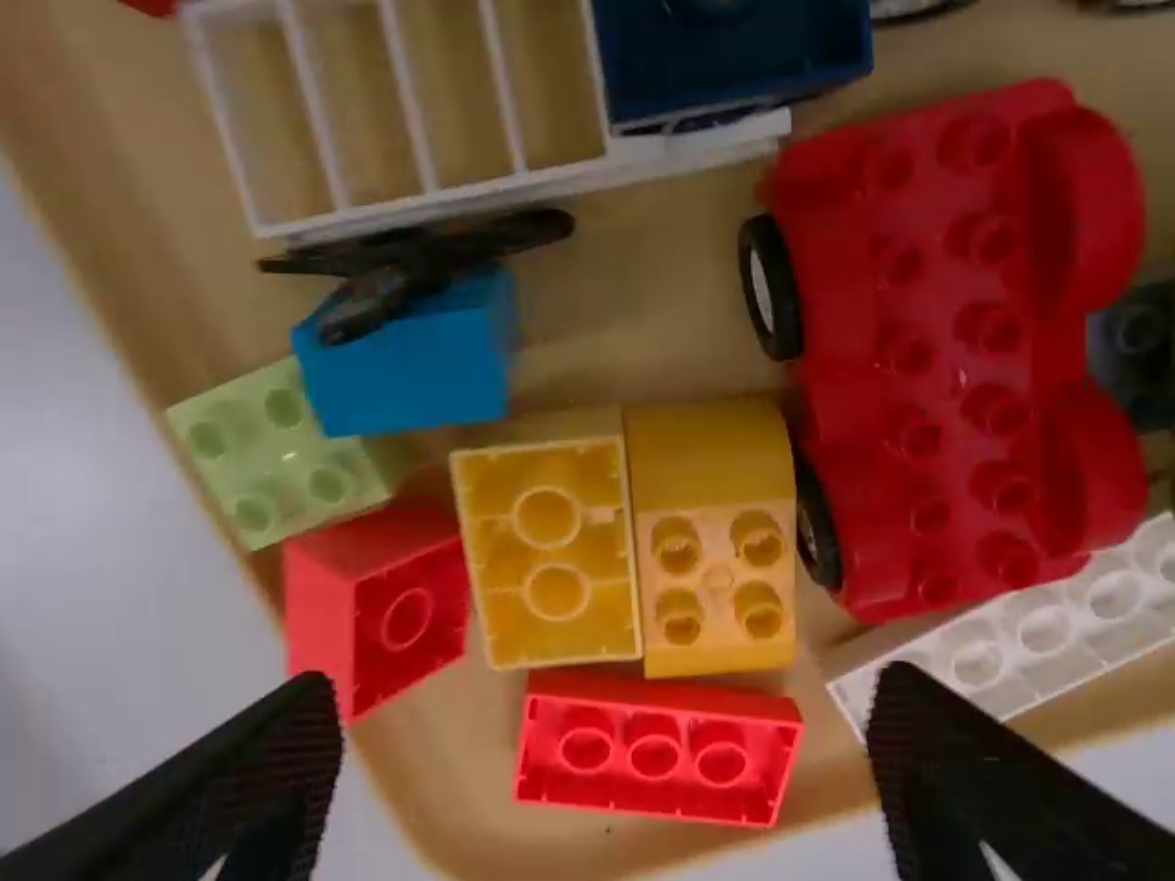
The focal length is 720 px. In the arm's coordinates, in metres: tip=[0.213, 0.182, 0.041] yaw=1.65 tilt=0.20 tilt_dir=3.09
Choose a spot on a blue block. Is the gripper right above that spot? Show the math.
Blue block: pixel (408, 368)
Going straight down, the gripper lands at: (599, 561)
Offset right in the image ≈ -0.032 m
Offset up in the image ≈ 0.040 m
Image right, in the arm's axes = (cos(yaw), sin(yaw)) = (cos(1.65), sin(1.65)) = (-0.079, 0.997)
Image up, in the arm's axes = (-sin(yaw), cos(yaw)) = (-0.997, -0.079)
Move = offset right * image right + offset up * image up = -0.032 * (-0.079, 0.997) + 0.040 * (-0.997, -0.079) = (-0.037, -0.035) m
New position = tip + move = (0.213, 0.182) + (-0.037, -0.035) = (0.176, 0.147) m
Length of the move = sqrt((-0.037)^2 + (-0.035)^2) = 0.051 m
Lined up (within 0.02 m)? 0.051 >= 0.02, so no
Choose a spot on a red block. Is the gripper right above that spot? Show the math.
Red block: pixel (660, 753)
Going straight down, the gripper lands at: (599, 561)
Offset right in the image ≈ 0.015 m
Offset up in the image ≈ -0.057 m
Image right, in the arm's axes = (cos(yaw), sin(yaw)) = (cos(1.65), sin(1.65)) = (-0.079, 0.997)
Image up, in the arm's axes = (-sin(yaw), cos(yaw)) = (-0.997, -0.079)
Move = offset right * image right + offset up * image up = 0.015 * (-0.079, 0.997) + (-0.057) * (-0.997, -0.079) = (0.056, 0.019) m
New position = tip + move = (0.213, 0.182) + (0.056, 0.019) = (0.269, 0.201) m
Length of the move = sqrt(0.056^2 + 0.019^2) = 0.059 m
Lined up (within 0.02 m)? 0.059 >= 0.02, so no
